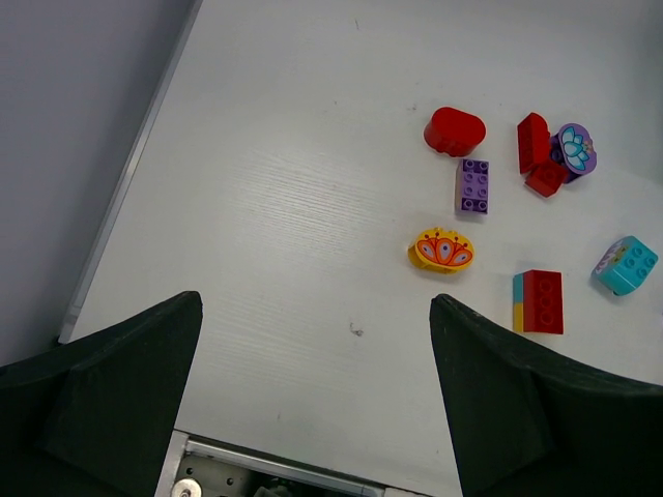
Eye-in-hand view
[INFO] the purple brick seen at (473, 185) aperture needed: 3.5 centimetres
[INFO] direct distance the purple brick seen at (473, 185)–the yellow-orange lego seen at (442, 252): 9.0 centimetres
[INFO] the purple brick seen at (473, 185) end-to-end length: 6.0 centimetres
